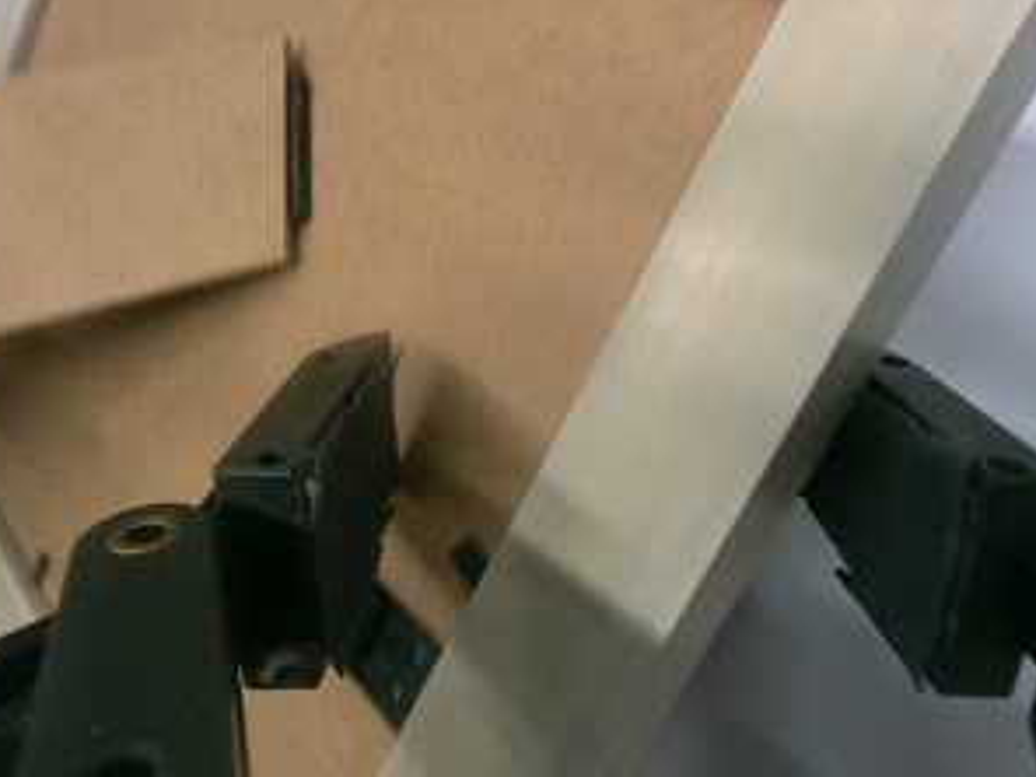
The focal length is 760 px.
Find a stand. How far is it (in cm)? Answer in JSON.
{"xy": [29, 183], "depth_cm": 15.6}
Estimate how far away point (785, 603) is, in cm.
13.1
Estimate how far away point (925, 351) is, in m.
0.142
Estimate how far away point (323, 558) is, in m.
0.072
